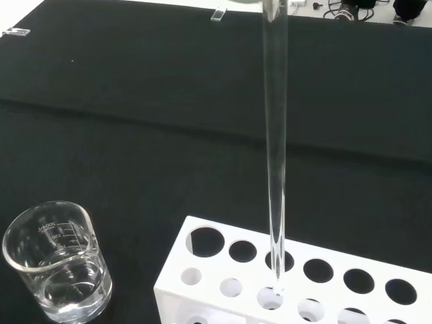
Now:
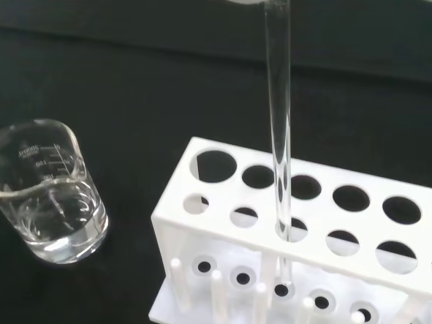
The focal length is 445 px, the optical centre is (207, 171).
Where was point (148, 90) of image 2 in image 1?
[146, 162]
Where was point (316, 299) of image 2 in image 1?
out of view
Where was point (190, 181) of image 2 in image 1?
[186, 256]
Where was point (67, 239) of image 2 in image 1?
[78, 304]
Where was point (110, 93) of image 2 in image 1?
[112, 165]
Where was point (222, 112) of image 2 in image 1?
[212, 183]
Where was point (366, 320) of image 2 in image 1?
out of view
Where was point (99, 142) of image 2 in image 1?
[103, 211]
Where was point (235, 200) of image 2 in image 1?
[224, 272]
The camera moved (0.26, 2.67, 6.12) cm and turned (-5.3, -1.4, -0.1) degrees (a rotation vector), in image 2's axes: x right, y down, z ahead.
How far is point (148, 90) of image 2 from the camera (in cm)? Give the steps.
In image 1: (146, 162)
Lens distortion: small
With the camera's turn undone = (146, 162) rotated by (5.3, 1.4, 0.1) degrees = (157, 121)
Parallax in y = 121 − 90 = 31 px
Pixels from centre = 121 − 171 = -50 px
Depth = (focal length × move down − pixels from centre × move ahead) / parallax = (445 × 2.67 − (-50) × 6.12) / 31 = (1188.15 − (-306)) / 31 = 1494.15 / 31 = 48.2 cm
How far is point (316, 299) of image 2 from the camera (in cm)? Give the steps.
In image 1: out of view, so can't triangulate
Estimated depth ≈ 32.5 cm
